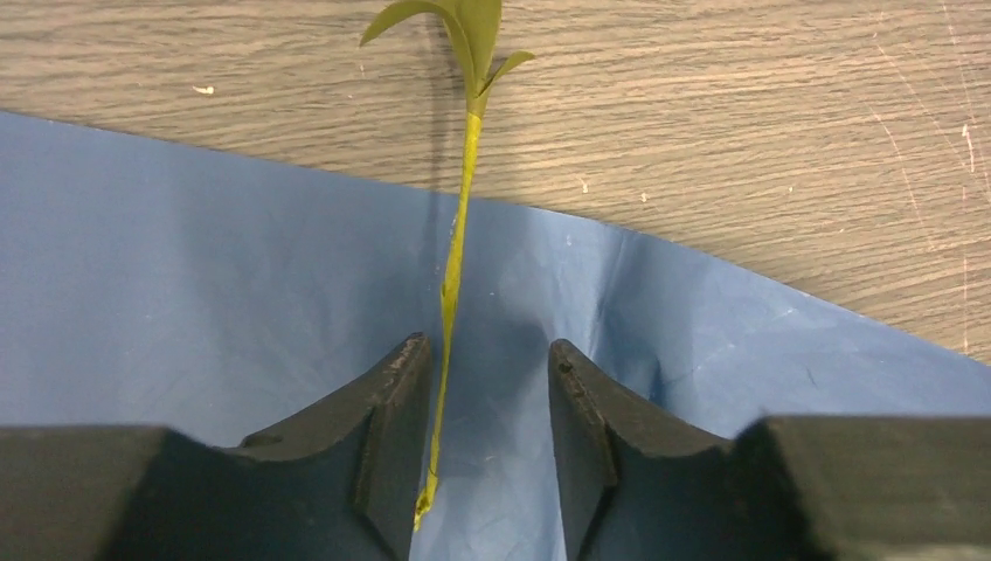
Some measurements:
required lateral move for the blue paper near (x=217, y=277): left
